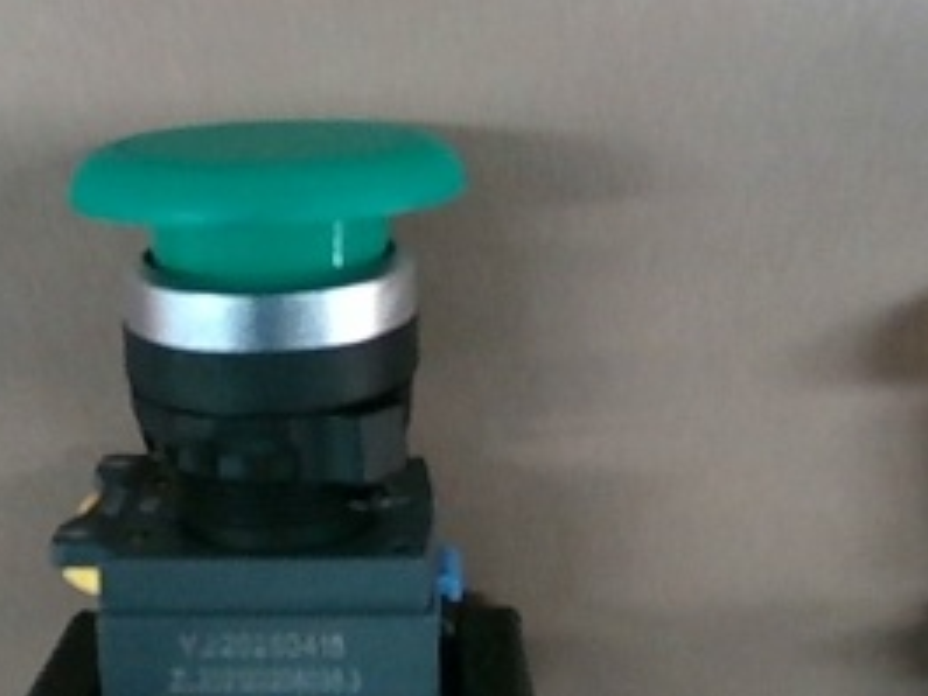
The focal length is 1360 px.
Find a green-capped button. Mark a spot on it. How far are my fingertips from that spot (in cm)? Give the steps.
Where the fingertips would meet: pixel (293, 688), depth ≈ 16.4 cm
Green-capped button: pixel (253, 204), depth ≈ 12.7 cm
Forward = object depth − fingertip depth = 12.7 − 16.4 = -3.7 cm
Right of the fingertips ≈ -0.1 cm
Down from the fingertips ≈ -6.0 cm
Straight-line distance = √(forward² + right² + down²) = √((-3.7)² + (-0.1)² + (-6.0)²) = 7.0 cm
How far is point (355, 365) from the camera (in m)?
0.129
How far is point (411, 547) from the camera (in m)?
0.131
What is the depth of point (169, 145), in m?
0.143
